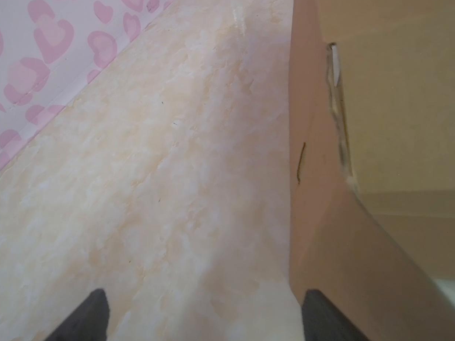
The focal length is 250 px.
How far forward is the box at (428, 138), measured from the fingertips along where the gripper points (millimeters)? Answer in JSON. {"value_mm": 11}
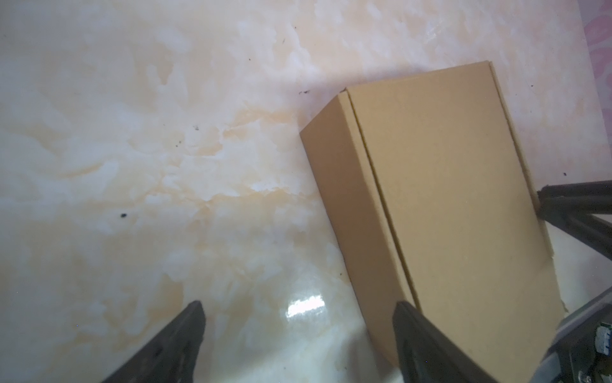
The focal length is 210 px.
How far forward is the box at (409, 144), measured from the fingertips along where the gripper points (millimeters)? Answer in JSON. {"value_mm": 55}
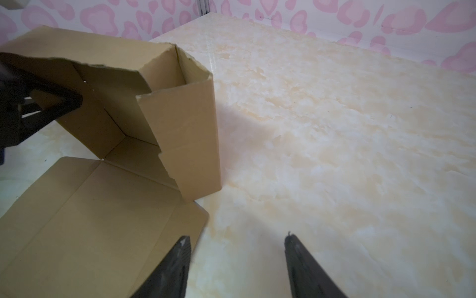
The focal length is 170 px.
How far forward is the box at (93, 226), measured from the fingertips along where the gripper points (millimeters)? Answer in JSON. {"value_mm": 82}
